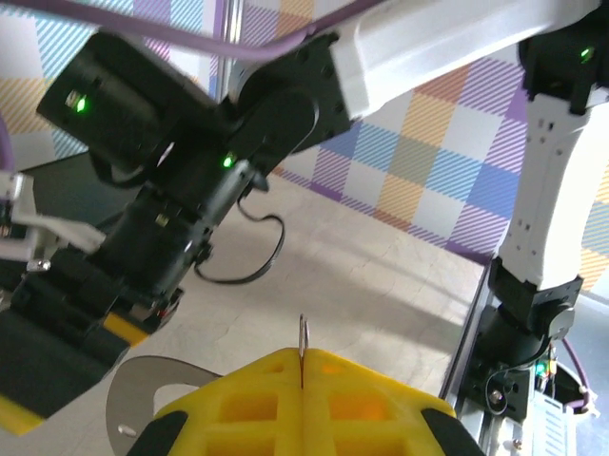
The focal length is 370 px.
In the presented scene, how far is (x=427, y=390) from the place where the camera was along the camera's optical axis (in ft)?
1.378

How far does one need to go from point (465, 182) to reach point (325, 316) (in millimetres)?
444

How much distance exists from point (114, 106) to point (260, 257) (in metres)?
0.410

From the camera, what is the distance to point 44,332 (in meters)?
0.185

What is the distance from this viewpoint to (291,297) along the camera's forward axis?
1.687 feet

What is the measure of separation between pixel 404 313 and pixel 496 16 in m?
0.397

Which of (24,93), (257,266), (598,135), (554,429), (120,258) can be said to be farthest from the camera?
(24,93)

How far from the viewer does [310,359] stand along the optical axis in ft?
0.273

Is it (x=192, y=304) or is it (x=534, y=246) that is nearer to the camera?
(x=534, y=246)

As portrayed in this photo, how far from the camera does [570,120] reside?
0.290 meters

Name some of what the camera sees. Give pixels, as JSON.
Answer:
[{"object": "keyring", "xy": [303, 332]}]

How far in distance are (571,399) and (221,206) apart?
494 mm

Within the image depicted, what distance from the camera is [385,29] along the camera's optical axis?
0.694 feet

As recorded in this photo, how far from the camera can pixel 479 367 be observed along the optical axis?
1.486ft

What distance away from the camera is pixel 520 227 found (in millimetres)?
378

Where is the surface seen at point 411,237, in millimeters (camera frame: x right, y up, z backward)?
(225, -15, -747)

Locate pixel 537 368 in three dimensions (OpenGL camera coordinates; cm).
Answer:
(31.2, -18.2, -48.4)

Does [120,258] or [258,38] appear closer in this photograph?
[120,258]
